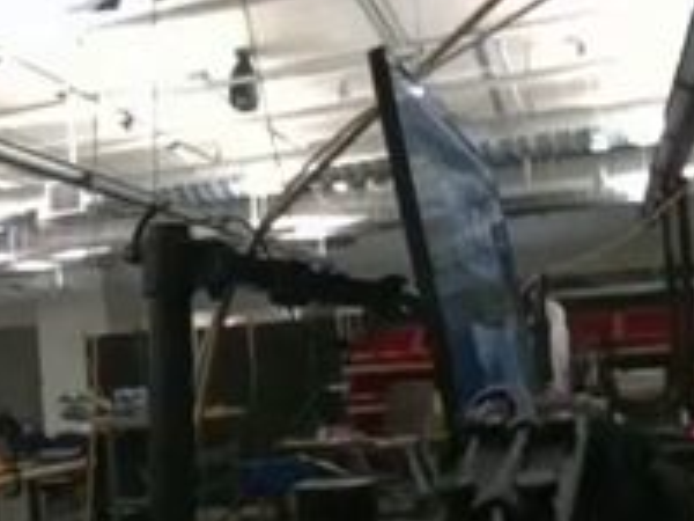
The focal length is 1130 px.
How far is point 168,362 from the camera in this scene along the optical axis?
3.814 ft

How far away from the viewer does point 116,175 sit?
18.813ft

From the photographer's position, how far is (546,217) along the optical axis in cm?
566.6

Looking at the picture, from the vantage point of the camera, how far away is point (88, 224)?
5.664 metres

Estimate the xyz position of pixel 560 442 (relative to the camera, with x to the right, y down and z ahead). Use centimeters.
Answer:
(7.7, 6.9, 44.3)

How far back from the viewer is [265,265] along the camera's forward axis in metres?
1.260

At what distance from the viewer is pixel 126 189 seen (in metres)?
5.698

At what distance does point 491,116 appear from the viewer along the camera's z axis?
574.0 centimetres

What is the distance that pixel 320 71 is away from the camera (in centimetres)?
584.2

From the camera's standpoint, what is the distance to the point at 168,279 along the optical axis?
3.850 feet
